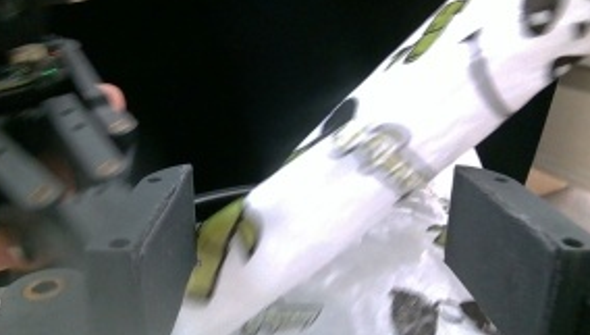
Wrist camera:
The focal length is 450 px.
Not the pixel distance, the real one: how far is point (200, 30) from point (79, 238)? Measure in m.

1.21 m

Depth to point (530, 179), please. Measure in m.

2.00 m

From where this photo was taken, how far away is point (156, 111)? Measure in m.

1.29 m

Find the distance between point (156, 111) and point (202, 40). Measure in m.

0.24 m

